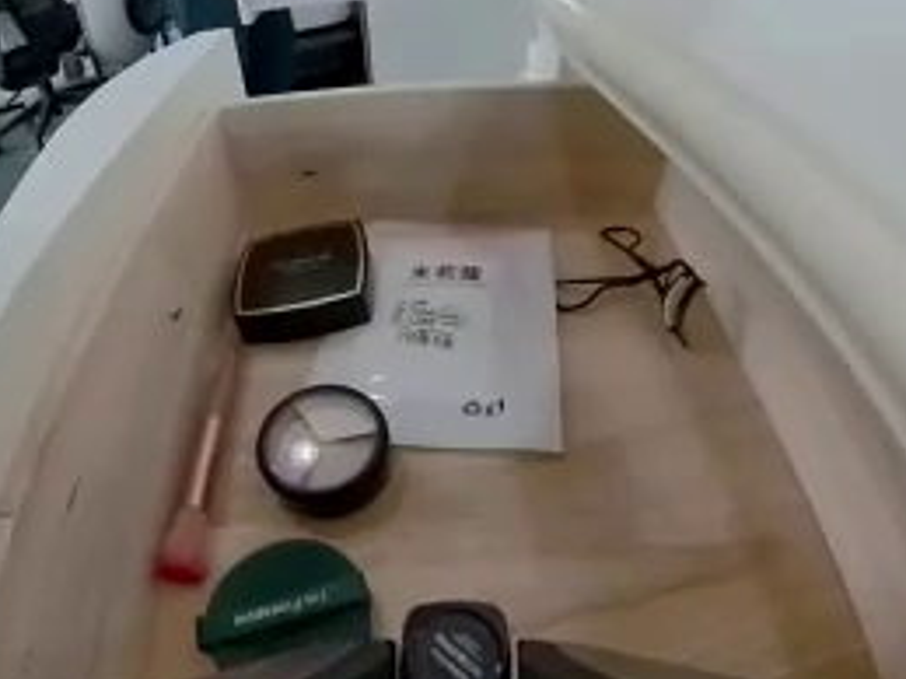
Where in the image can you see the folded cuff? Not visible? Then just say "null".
null
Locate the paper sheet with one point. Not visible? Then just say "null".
470,337
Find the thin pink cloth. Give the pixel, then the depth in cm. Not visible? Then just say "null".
null
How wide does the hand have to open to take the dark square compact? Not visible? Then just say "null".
6.5 cm.
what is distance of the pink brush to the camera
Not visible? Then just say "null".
18.3 cm.
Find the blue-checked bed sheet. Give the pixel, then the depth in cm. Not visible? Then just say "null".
null
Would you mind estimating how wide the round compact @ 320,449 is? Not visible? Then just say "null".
5.0 cm.
